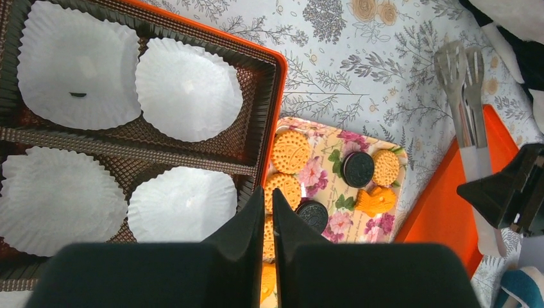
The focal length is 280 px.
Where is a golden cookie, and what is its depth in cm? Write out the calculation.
Position in the image: (289, 156)
Endpoints: (285, 173), (296, 132)
Apparent span = √((296 - 285)² + (173 - 132)²) = 42 px
Actual span ≈ 4.7 cm
Distance from the camera = focal length · actual span / apparent span = 280 · 4.7 / 42 = 31.3 cm
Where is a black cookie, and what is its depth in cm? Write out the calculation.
Position in the image: (357, 165)
Endpoints: (357, 152), (357, 187)
Apparent span = 187 - 152 = 35 px
Actual span ≈ 4.5 cm
Distance from the camera = focal length · actual span / apparent span = 280 · 4.5 / 35 = 36.0 cm
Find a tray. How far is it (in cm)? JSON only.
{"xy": [439, 222], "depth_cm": 45.1}
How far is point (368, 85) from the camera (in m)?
0.356
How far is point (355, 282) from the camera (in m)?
0.030
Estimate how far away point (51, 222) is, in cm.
22.8
